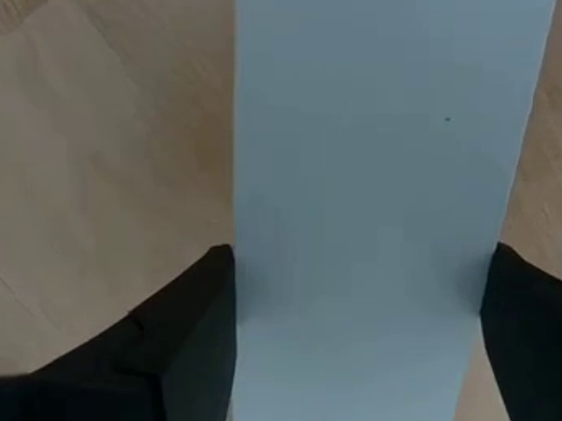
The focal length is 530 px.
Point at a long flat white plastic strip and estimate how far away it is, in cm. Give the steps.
Location: (397, 123)
Opposite edges: (233, 170), (514, 172)
Size in the image = sqrt((514 - 233)^2 + (172 - 170)^2) = 281 px
True size ≈ 4.8 cm
Distance = focal length * true size / size in the image = 530 * 4.8 / 281 = 9.1 cm
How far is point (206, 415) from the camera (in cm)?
7.7
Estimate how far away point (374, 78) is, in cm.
8.4
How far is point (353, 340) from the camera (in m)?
0.102
